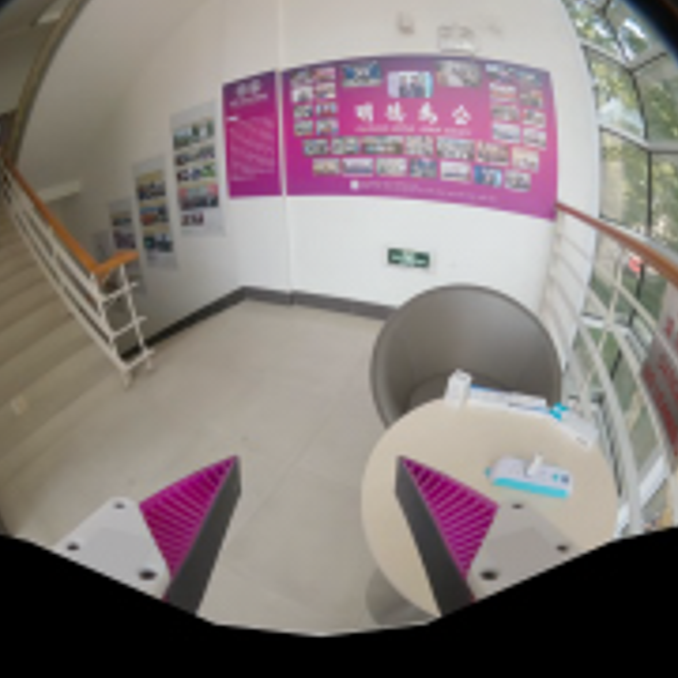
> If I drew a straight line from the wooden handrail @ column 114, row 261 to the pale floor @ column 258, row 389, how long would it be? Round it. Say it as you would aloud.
Four feet
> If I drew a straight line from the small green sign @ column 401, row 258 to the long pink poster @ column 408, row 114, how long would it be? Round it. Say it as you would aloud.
Four feet
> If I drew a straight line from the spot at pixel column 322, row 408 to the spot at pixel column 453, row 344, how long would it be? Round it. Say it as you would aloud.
Three feet
